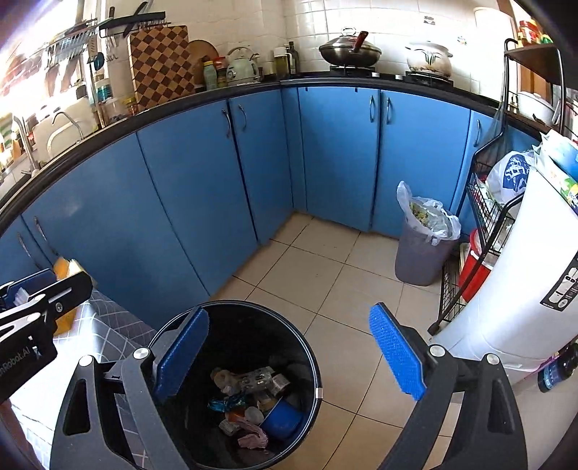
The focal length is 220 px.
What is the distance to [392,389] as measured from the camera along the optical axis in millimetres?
575

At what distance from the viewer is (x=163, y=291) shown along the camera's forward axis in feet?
2.17

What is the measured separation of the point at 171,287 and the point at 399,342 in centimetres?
77.1

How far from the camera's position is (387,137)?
0.78 metres

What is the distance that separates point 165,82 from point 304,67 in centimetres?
92.3

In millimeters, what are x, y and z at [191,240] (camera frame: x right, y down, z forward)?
(-336, -16, 722)

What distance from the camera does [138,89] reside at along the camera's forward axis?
1.992 feet

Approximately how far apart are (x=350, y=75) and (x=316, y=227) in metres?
0.87

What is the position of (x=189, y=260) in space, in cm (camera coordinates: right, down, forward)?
(-35.2, 5.3, 73.6)

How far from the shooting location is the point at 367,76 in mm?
803

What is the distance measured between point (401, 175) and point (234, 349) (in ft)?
2.99

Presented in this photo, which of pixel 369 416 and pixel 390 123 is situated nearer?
pixel 369 416

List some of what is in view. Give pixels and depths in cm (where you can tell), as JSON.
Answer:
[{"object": "bag", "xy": [444, 224], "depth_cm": 68.0}, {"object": "bin", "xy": [310, 347]}, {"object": "wire rack", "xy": [484, 224]}, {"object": "white appliance", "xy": [520, 274]}]

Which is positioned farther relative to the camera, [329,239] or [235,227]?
[329,239]

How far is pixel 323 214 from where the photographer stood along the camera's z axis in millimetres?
1234

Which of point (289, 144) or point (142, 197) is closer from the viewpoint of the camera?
point (142, 197)

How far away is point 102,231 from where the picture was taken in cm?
42.5

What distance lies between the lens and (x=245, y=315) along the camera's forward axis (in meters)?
0.28
